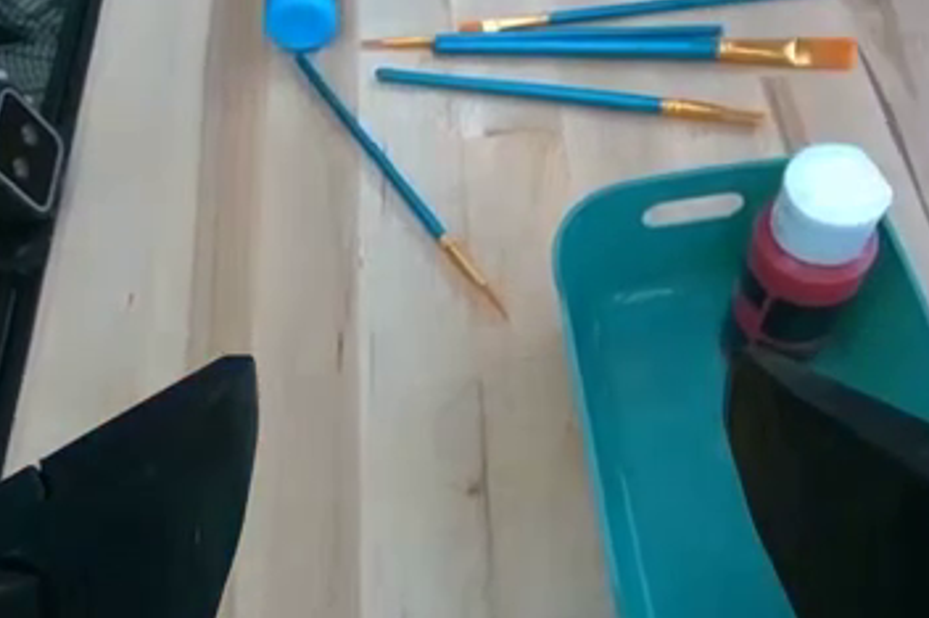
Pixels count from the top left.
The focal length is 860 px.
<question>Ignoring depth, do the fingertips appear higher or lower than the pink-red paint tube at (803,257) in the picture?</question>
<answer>Lower.</answer>
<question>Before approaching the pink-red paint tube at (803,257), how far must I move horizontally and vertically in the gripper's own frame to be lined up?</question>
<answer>Right 3.5 inches, then down 1.1 inches.</answer>
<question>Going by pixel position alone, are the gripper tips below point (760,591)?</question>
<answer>No.</answer>
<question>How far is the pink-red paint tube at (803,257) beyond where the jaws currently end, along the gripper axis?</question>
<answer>4.7 inches.</answer>
